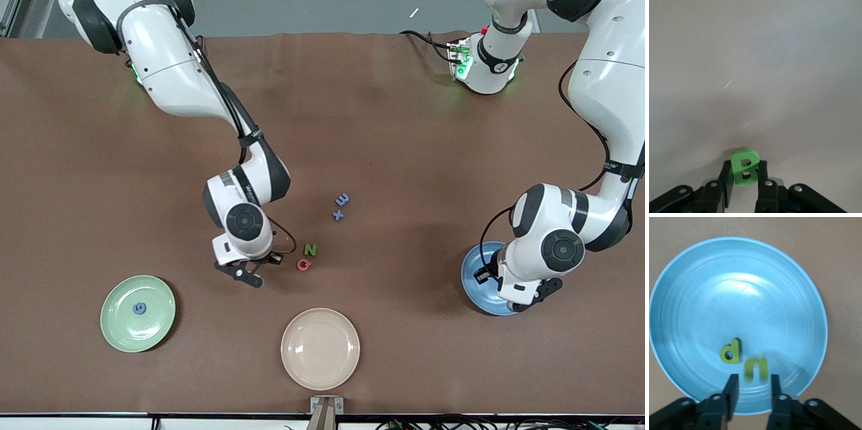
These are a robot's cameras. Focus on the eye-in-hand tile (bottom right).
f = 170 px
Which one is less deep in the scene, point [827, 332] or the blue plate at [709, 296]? Going with point [827, 332].
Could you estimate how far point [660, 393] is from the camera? It's about 0.257 m away.
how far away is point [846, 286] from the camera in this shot 0.183 m or so.
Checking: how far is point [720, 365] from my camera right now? Looks like 0.222 m.
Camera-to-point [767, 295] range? About 0.192 m.
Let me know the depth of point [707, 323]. Around 0.212 m.
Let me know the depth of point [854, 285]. That's 0.182 m.
